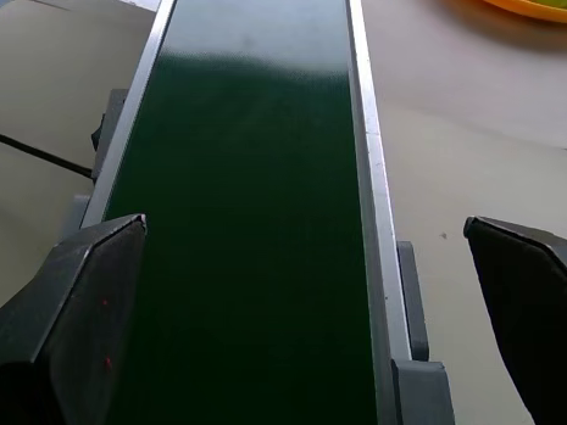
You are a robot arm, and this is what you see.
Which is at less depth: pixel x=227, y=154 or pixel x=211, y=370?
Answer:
pixel x=211, y=370
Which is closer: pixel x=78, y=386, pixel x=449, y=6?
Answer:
pixel x=78, y=386
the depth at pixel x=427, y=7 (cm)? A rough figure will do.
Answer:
roughly 38 cm
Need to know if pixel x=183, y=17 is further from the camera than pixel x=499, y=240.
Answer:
yes
